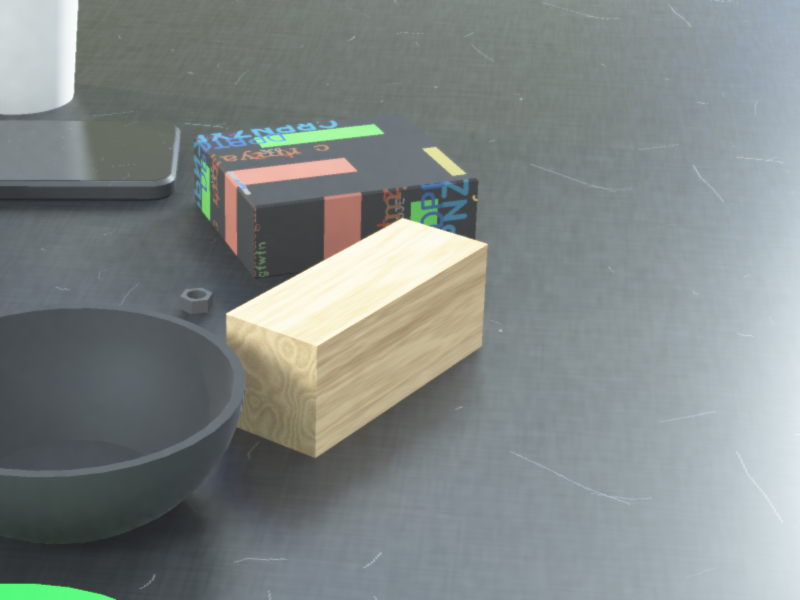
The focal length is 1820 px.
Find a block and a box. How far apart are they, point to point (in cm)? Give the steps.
Block: pixel (357, 334), depth ~ 52.9 cm
Box: pixel (326, 188), depth ~ 64.1 cm
Offset in the image plane ~ 5.1 cm
Depth offset = 64.1 - 52.9 = 11.2 cm
Total distance = sqrt(offset in the image plane**2 + depth offset**2) = sqrt(5.1**2 + 11.2**2) = 12.3 cm
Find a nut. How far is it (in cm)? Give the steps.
Location: (196, 301)
Opposite edges: (180, 301), (212, 301)
Size in the image = 212 - 180 = 32 px
Real size ~ 1.1 cm
Depth = focal length * real size / size in the image = 1820 * 1.1 / 32 = 62.6 cm
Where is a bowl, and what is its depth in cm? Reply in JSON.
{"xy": [107, 415], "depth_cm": 52.9}
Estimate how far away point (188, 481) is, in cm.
47.0
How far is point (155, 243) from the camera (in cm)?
66.1
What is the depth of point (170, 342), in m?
0.526
